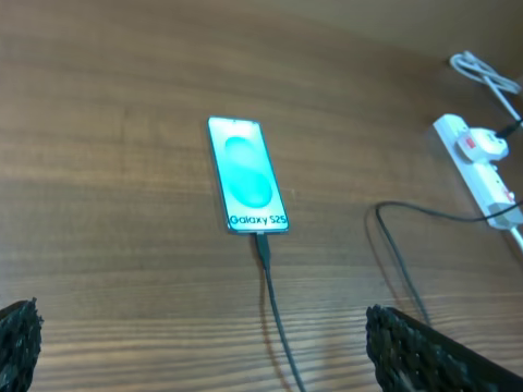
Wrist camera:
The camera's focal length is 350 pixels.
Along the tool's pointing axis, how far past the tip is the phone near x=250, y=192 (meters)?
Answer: Close to 0.267m.
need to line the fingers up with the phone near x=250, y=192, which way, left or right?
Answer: From what I can see, right.
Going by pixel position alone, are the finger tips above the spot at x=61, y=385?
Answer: Yes.
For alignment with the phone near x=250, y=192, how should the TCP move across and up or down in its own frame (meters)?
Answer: It's 0.041m right and 0.088m down.
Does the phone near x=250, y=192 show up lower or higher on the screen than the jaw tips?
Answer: The phone near x=250, y=192 is higher in the image.
